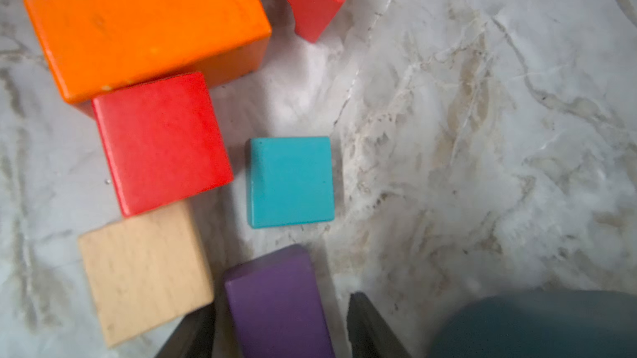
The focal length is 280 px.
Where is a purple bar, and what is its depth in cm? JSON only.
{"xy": [270, 287], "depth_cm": 9.2}
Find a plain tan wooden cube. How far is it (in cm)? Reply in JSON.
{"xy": [145, 264], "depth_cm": 7.8}
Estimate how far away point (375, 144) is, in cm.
12.2
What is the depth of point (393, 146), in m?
0.124
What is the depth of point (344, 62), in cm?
12.3
